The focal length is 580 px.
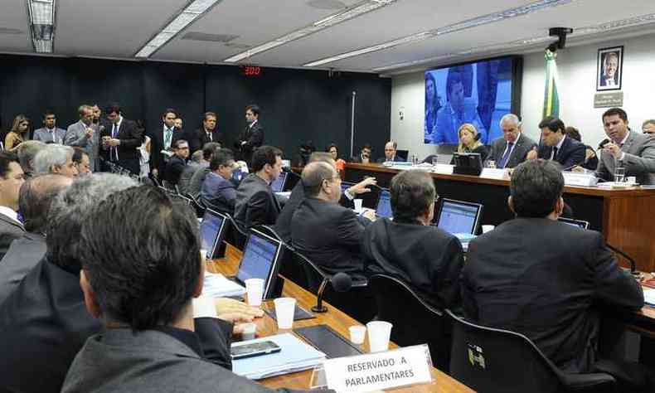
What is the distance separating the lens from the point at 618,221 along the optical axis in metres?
4.29

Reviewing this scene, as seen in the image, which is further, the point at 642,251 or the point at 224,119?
the point at 224,119

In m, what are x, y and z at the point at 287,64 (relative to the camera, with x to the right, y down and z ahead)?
(-0.87, -2.85, 12.55)

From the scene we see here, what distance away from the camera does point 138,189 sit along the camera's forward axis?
3.22ft

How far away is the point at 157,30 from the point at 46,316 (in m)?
7.58

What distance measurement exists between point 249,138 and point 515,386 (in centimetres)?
823

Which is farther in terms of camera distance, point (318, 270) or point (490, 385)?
point (318, 270)

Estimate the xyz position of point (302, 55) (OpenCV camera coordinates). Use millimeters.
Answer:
(-476, -2660, 10969)

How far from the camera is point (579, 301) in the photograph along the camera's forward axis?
2191 mm

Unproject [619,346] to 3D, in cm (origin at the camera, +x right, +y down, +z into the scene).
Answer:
(124, 63, 247)

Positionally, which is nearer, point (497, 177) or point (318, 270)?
point (318, 270)

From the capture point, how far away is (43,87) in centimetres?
1144

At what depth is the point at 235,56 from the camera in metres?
11.3

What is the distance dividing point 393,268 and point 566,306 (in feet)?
2.76

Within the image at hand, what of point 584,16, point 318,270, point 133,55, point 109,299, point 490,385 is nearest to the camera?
point 109,299

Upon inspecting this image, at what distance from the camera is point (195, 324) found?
1456mm

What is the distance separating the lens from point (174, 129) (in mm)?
10648

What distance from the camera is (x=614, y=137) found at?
18.4 feet

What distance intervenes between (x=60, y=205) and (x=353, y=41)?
26.4ft

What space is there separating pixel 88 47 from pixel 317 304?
31.2ft

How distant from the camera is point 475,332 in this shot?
2.00 m

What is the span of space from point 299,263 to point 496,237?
142 cm

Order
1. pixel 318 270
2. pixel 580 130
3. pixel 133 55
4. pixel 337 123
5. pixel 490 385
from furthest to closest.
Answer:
pixel 337 123
pixel 133 55
pixel 580 130
pixel 318 270
pixel 490 385
